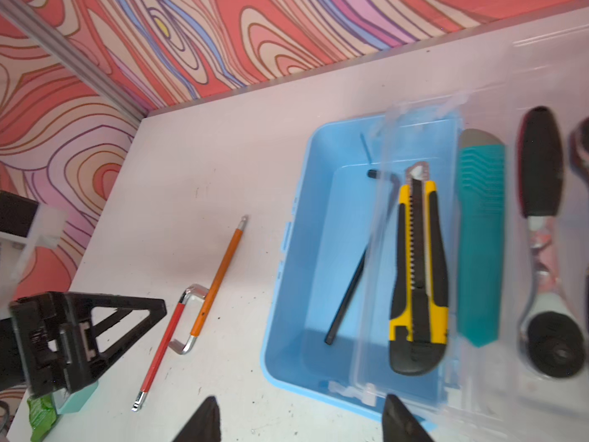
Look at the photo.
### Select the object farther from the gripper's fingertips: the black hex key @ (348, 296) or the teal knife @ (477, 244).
The black hex key.

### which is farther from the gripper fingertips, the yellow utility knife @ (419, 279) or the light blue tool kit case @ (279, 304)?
The light blue tool kit case.

